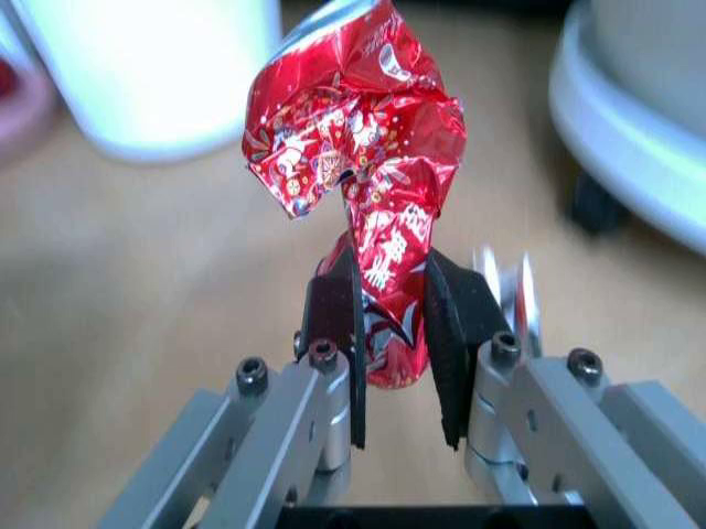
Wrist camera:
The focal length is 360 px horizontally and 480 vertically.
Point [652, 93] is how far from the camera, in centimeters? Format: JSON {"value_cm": 30.2}
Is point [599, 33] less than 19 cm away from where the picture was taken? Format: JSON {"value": false}
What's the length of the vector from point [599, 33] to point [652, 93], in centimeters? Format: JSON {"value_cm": 7.3}
